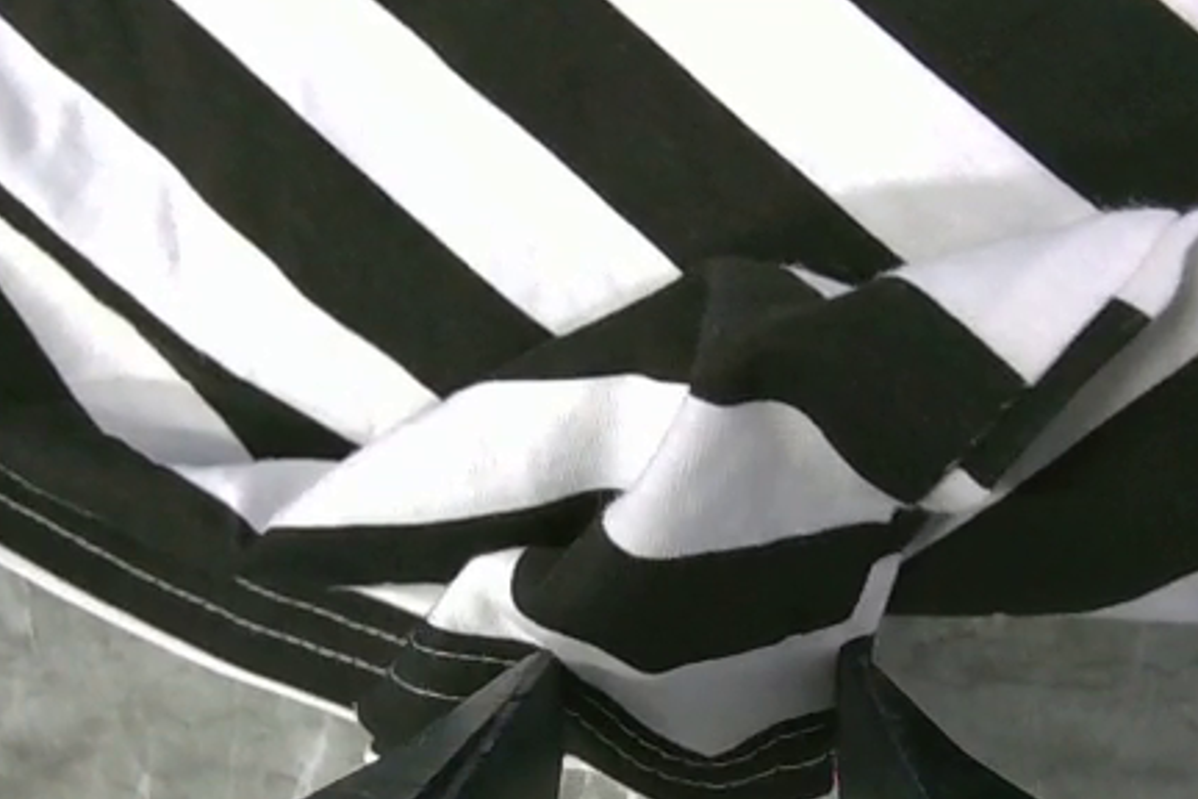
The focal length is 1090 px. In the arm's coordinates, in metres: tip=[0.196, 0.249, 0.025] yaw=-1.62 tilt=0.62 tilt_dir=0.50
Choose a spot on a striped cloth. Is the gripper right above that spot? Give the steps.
Striped cloth: pixel (395, 292)
Going straight down, the gripper lands at: (695, 687)
Offset right in the picture ≈ -0.048 m
Offset up in the picture ≈ 0.051 m
Picture right, in the arm's axes = (cos(yaw), sin(yaw)) = (cos(-1.62), sin(-1.62)) = (-0.049, -0.999)
Picture up, in the arm's axes = (-sin(yaw), cos(yaw)) = (0.999, -0.049)
Move = offset right × picture right + offset up × picture up = -0.048 × (-0.049, -0.999) + 0.051 × (0.999, -0.049) = (0.053, 0.045) m
Target = tip + move = (0.196, 0.249) + (0.053, 0.045) = (0.249, 0.294) m
Distance to move = √(0.053² + 0.045²) = 0.070 m
Lined up (within 0.02 m)? 0.070 ≥ 0.02, so no
